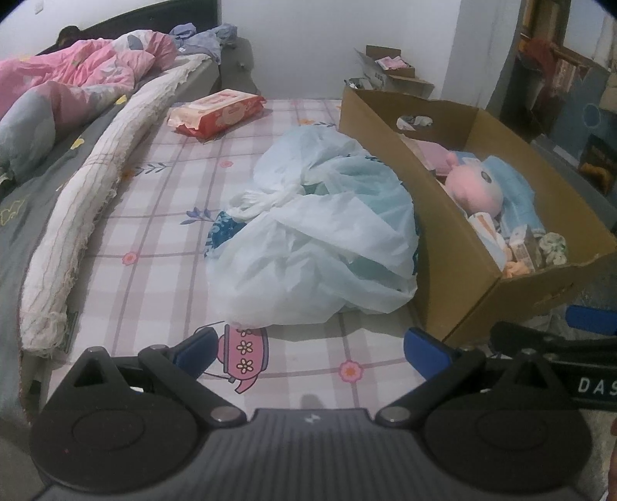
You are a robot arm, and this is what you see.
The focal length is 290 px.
The range from the camera to the spot at pixel 270,276 is 221 mm.
The camera depth at the spot at pixel 97,139 is 436 mm.
In this image, the depth of the spot at pixel 468,100 is roughly 1363 mm.
Along the camera's viewing axis, the spot at pixel 425,455 is 45 mm out.
Of the spot at pixel 122,131 and the spot at pixel 103,291, the one farther from the camera is the spot at pixel 122,131.
From the lens, the spot at pixel 251,42 is about 1463 mm away.
The spot at pixel 425,455 lies at a distance from the spot at pixel 270,276 of about 187 mm.
